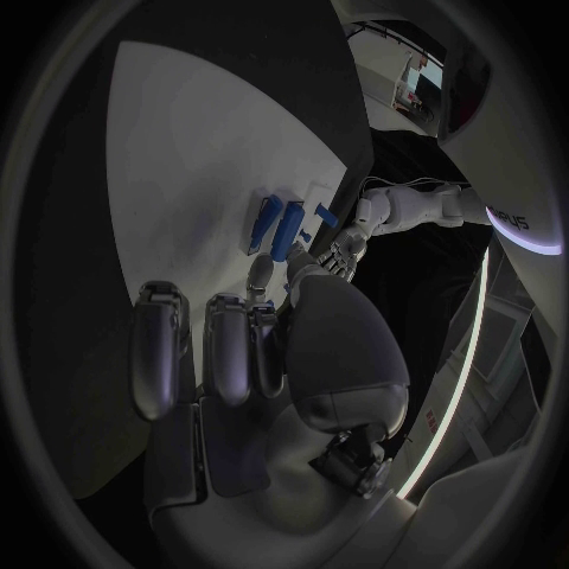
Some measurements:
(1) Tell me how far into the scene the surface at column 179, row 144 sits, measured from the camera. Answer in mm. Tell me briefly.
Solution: Its depth is about 65 mm.
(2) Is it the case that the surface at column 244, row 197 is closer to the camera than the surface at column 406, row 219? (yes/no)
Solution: yes
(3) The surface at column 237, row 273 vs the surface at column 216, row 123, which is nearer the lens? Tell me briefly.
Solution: the surface at column 216, row 123
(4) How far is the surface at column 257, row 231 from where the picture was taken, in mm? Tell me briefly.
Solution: The surface at column 257, row 231 sits about 154 mm away.
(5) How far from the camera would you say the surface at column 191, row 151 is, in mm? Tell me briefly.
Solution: Depth: 73 mm.
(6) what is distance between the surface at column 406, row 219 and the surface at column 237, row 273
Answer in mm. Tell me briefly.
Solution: It comes to 524 mm.
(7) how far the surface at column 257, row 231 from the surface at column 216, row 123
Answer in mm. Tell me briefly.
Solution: 89 mm
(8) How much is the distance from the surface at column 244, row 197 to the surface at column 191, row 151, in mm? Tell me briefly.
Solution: Around 63 mm.
